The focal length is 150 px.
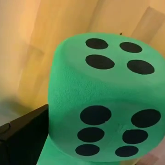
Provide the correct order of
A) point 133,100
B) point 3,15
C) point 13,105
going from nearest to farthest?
1. point 133,100
2. point 3,15
3. point 13,105

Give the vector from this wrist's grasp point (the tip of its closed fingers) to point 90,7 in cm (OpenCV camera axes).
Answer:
(-1.0, -10.1, 5.2)

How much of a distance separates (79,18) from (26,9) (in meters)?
0.07

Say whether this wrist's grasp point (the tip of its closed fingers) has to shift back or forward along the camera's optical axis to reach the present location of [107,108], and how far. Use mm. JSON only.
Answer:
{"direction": "back", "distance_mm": 32}

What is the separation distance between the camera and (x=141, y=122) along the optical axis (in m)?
0.08

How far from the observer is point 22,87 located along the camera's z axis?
0.23 meters

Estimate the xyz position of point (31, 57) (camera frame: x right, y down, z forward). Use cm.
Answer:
(-6.7, -3.4, 20.3)

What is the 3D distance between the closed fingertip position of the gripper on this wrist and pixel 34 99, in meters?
0.15

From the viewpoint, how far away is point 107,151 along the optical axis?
0.10 m

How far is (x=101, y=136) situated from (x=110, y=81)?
0.115 feet

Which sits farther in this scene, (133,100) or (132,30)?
(132,30)

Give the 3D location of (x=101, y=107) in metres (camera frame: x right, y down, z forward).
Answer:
(0.010, 0.013, 0.077)

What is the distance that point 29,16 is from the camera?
182mm

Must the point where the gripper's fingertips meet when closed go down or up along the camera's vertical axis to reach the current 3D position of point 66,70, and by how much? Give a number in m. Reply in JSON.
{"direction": "up", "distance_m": 0.027}

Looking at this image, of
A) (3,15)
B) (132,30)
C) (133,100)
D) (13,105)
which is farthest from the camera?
(13,105)

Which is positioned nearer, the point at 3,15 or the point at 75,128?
the point at 75,128

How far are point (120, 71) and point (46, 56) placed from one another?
0.14m

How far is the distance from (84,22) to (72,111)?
0.12m

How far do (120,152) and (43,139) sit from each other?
5.0 centimetres

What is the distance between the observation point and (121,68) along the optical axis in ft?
0.28

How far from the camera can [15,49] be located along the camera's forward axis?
0.20 meters

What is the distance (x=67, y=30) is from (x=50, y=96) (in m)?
0.11

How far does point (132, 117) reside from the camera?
7.9 centimetres

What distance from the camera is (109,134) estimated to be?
8.6 cm

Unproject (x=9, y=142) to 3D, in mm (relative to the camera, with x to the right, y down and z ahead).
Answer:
(-30, 25, 64)

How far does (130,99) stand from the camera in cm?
7.4

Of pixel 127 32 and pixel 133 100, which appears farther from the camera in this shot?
pixel 127 32
